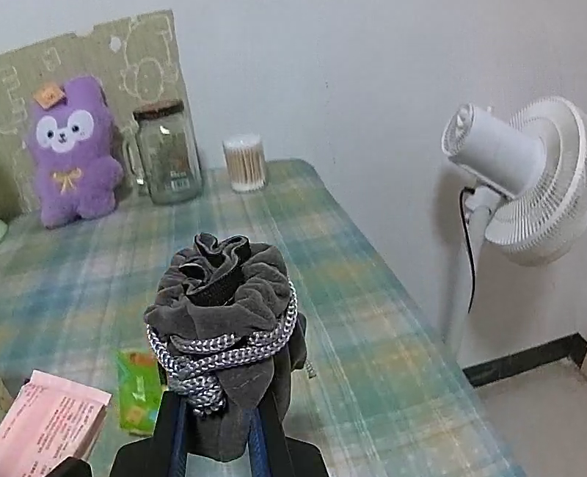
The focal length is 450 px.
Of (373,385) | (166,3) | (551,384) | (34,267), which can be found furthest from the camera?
(551,384)

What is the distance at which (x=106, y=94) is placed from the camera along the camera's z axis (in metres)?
0.659

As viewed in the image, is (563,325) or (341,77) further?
(563,325)

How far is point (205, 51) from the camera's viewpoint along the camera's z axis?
2.198 feet

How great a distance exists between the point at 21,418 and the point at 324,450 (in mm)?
183

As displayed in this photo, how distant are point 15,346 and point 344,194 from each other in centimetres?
61.5

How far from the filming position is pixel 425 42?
0.735 meters

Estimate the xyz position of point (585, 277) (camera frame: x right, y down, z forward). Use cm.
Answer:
(84.4, 8.1, 109.8)

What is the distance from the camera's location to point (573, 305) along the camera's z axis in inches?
44.96

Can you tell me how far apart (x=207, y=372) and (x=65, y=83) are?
0.672 meters

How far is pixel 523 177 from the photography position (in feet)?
2.139

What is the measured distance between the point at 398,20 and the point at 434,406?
65.8 centimetres

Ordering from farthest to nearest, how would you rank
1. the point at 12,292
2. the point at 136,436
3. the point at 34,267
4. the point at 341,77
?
1. the point at 341,77
2. the point at 34,267
3. the point at 12,292
4. the point at 136,436

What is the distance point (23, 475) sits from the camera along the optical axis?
4.61 inches

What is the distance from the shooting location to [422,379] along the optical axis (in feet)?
0.995

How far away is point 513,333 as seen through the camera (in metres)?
1.138

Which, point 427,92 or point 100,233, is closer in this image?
point 100,233

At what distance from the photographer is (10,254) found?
55.5 cm

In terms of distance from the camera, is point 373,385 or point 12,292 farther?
point 12,292

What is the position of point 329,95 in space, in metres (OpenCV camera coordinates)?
(0.066, -0.244, 0.744)

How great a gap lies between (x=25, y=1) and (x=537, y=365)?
1.549m

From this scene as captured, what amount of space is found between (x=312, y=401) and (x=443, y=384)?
0.310 ft

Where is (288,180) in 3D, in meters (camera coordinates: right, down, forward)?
(-0.006, -0.088, 0.681)
